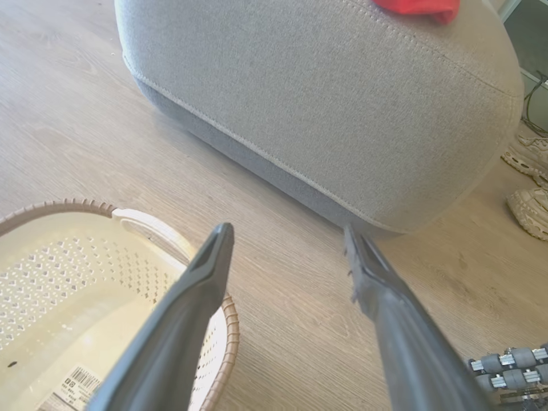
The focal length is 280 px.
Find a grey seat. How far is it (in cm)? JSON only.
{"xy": [333, 102], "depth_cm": 32.8}
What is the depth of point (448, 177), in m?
0.33
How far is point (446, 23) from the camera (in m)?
0.27
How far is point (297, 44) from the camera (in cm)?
31.0
